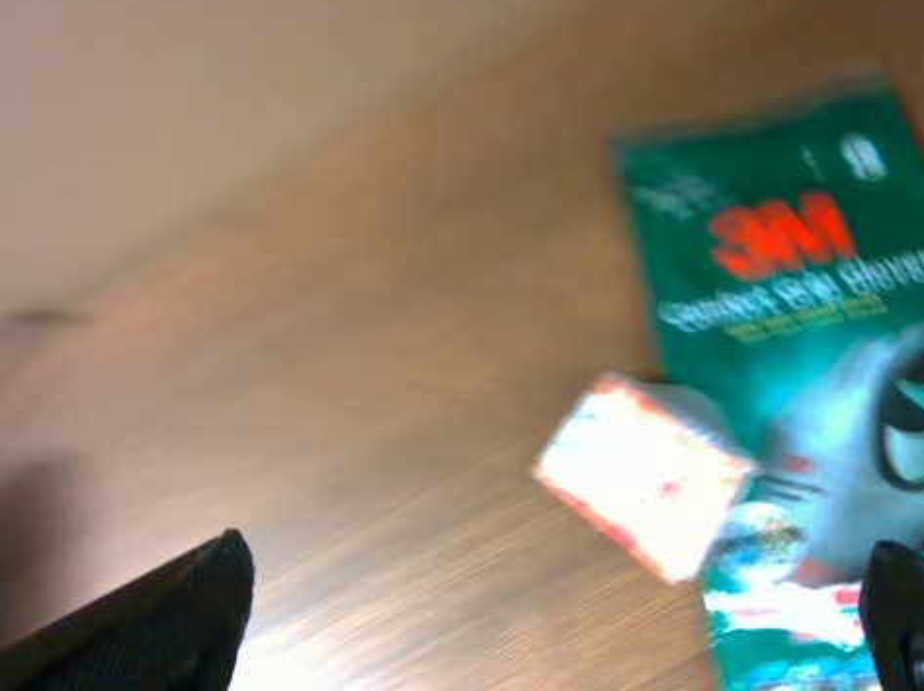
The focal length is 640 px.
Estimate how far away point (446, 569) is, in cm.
30.5
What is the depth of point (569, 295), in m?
0.344
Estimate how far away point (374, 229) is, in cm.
38.6
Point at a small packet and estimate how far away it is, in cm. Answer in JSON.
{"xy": [643, 465], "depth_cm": 27.1}
